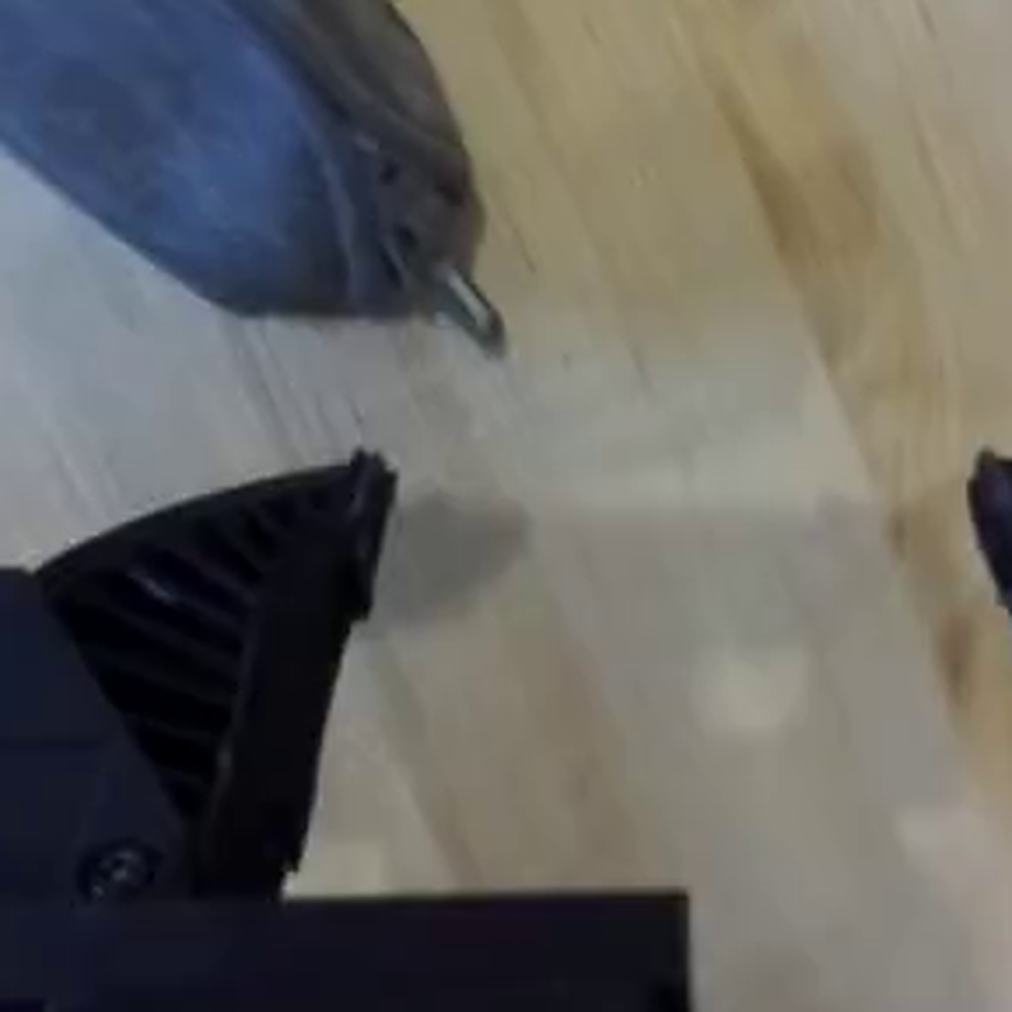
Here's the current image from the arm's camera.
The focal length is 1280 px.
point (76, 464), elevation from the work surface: 0.0in
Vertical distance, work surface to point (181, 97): 2.7in
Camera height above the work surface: 12.9in
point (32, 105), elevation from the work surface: 1.9in
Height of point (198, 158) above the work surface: 2.3in
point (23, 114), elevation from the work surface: 1.7in
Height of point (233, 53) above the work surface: 3.1in
